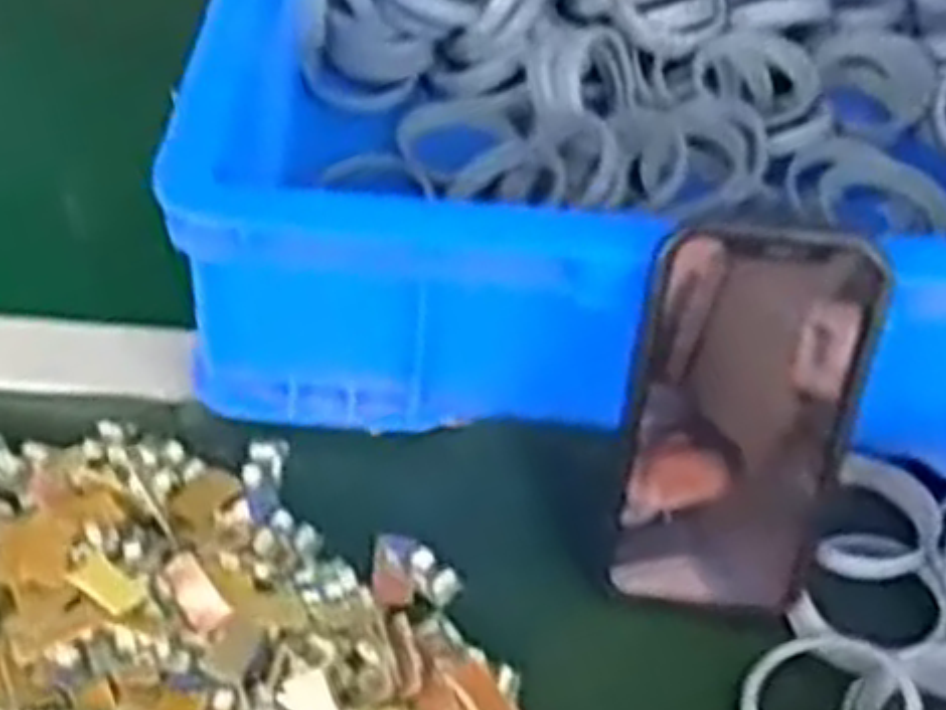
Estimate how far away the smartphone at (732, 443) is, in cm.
48.3
